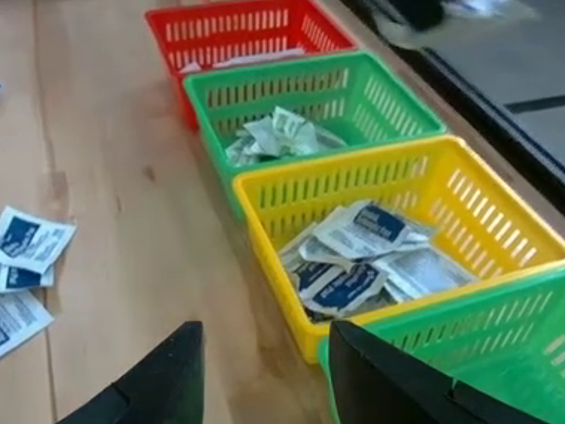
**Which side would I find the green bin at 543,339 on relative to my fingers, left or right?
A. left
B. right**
B

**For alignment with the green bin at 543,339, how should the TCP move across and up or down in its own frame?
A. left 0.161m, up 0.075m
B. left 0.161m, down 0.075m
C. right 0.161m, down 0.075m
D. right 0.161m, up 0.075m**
C

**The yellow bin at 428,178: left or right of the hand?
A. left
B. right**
B

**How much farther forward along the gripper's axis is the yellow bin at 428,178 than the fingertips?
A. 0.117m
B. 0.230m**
B

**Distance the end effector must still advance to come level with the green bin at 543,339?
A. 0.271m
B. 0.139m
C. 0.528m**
B

